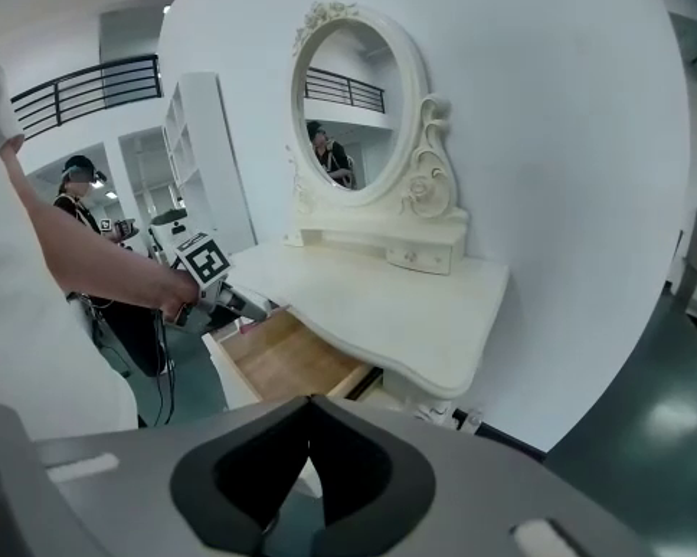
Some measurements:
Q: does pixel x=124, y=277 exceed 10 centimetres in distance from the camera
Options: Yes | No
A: Yes
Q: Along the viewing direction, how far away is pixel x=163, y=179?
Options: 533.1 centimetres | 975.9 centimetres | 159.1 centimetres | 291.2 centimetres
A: 291.2 centimetres
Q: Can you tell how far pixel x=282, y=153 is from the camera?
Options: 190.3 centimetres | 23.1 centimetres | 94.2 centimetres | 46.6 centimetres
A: 94.2 centimetres
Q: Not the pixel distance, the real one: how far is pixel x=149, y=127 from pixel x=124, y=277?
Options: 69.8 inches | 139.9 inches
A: 139.9 inches
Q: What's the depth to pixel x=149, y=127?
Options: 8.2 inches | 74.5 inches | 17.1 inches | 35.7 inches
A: 74.5 inches
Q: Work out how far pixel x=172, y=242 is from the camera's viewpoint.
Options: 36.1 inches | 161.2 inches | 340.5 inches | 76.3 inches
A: 76.3 inches
